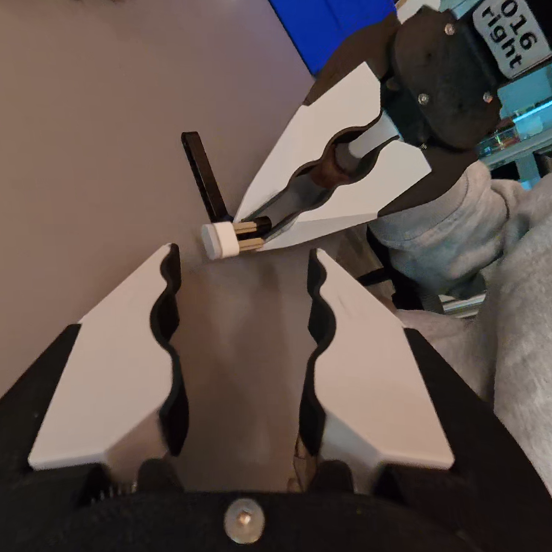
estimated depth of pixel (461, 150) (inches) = 8
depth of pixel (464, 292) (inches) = 15
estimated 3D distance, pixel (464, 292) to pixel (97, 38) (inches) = 15
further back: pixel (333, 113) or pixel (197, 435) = pixel (333, 113)
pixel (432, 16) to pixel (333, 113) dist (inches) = 3
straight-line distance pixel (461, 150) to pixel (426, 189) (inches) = 1
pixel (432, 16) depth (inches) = 7
